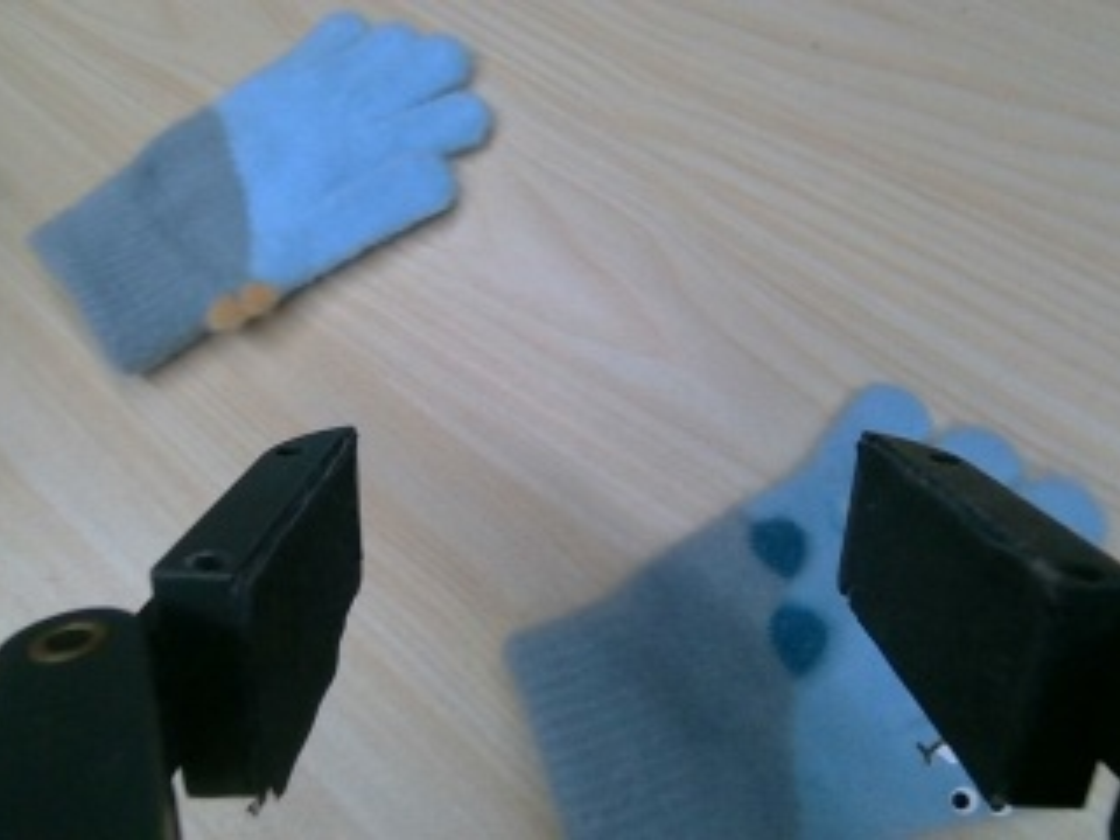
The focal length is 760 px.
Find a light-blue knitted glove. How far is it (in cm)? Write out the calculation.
Location: (299, 173)
Edge pixels: (84, 314), (468, 58)
Span in pixels = √((468 - 84)² + (314 - 58)²) = 462 px
Physical span ≈ 13.4 cm
Depth = focal length × physical span / span in pixels = 760 × 13.4 / 462 = 22.0 cm
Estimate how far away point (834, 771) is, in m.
0.15
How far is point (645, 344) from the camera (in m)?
0.20
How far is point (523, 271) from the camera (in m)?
0.21
